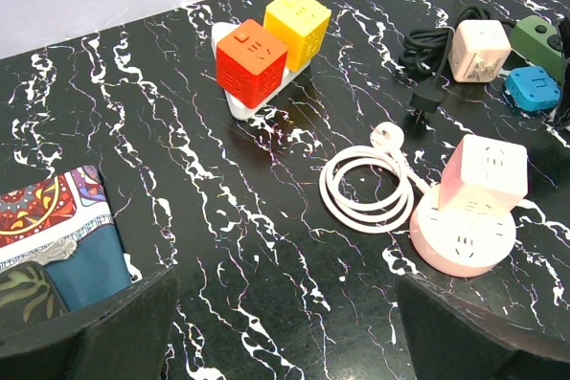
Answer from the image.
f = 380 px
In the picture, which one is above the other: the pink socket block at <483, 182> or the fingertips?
the pink socket block at <483, 182>

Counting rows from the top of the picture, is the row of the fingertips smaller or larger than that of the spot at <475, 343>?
smaller

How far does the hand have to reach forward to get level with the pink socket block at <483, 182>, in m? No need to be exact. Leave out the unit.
0.17

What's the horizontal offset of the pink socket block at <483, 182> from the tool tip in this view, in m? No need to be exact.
0.17 right

